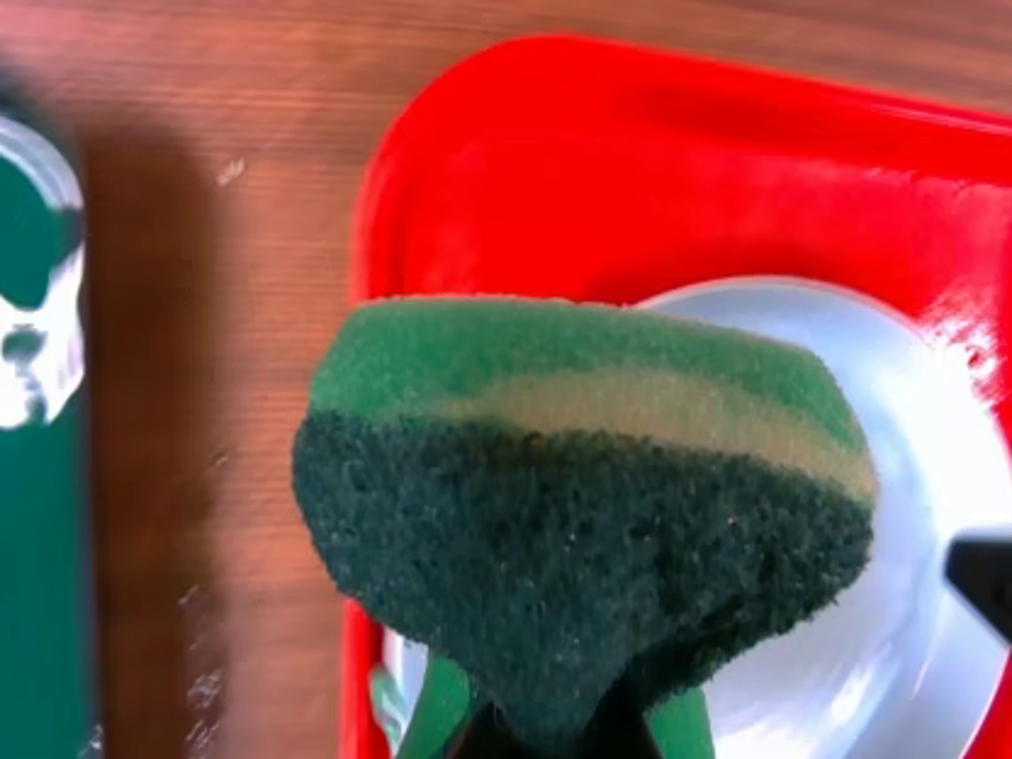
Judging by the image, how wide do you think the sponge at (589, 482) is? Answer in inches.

about 2.1 in

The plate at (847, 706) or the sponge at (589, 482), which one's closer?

the sponge

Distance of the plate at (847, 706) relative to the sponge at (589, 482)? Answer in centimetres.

about 21.9 cm

